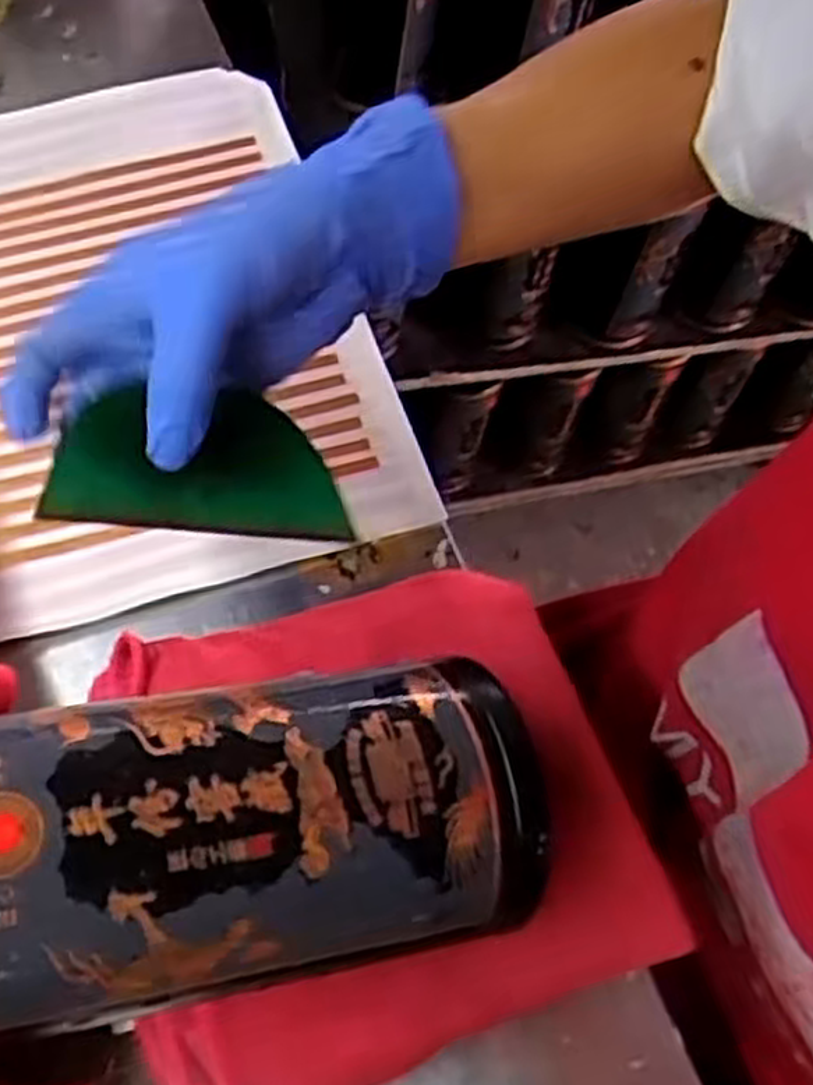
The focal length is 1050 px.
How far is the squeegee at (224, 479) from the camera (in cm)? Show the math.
Edge pixels: (34, 511), (356, 536)
True size: about 10.2 cm
Size in the image = sqrt((356 - 34)^2 + (536 - 511)^2) = 323 px
Depth = focal length * true size / size in the image = 1050 * 10.2 / 323 = 33.2 cm
